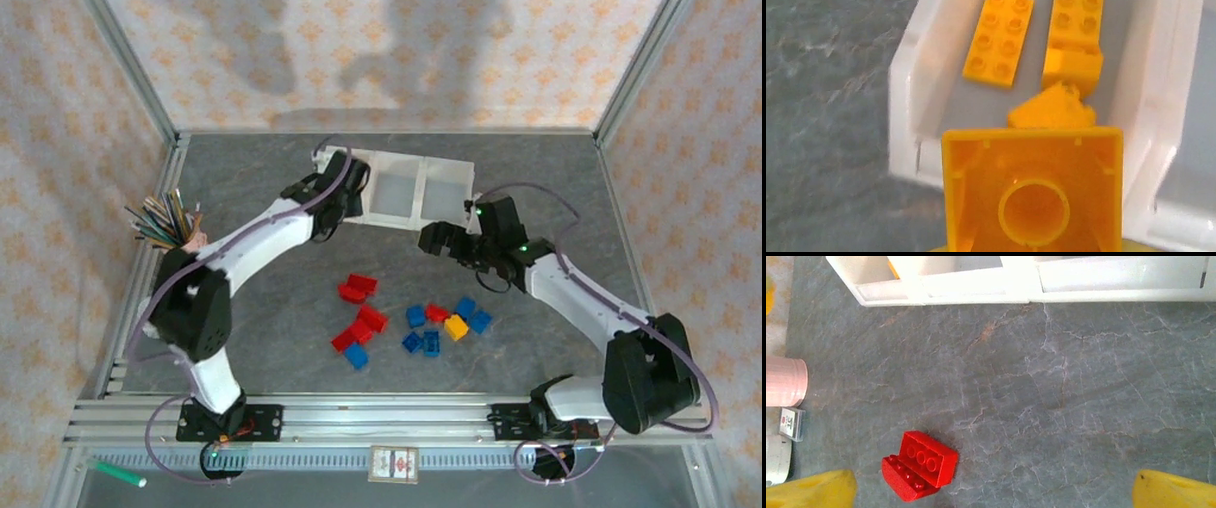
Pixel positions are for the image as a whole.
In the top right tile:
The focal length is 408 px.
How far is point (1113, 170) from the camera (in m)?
0.075
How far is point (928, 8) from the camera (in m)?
0.190
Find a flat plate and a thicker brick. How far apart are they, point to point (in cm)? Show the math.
Flat plate: at (999, 37), depth: about 25.9 cm
Thicker brick: at (1076, 37), depth: about 25.1 cm
Gap in the image plane: about 4.9 cm
Depth gap = 25.9 - 25.1 = 0.8 cm
Distance = sqrt(gap in the image plane^2 + depth gap^2) = sqrt(4.9^2 + 0.8^2) = 5.0 cm
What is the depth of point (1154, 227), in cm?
20.5
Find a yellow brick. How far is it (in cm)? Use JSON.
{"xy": [1034, 218], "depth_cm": 7.8}
